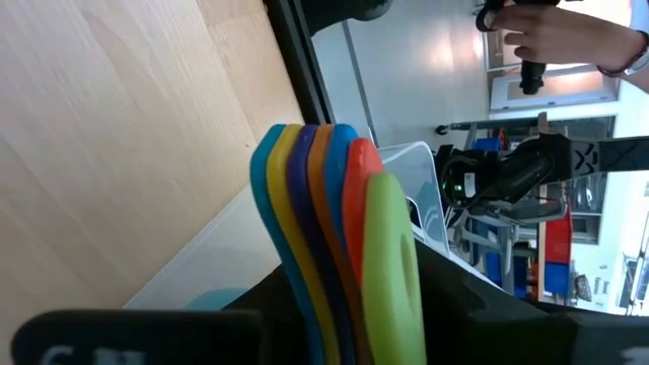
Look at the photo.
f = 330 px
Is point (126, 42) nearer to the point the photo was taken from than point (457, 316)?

No.

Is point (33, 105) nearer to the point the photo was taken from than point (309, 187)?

No.

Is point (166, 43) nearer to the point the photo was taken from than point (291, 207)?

No.

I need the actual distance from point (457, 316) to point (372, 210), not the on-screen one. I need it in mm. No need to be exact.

I get 25 millimetres.

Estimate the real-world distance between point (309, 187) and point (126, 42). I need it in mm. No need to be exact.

I get 125 millimetres.

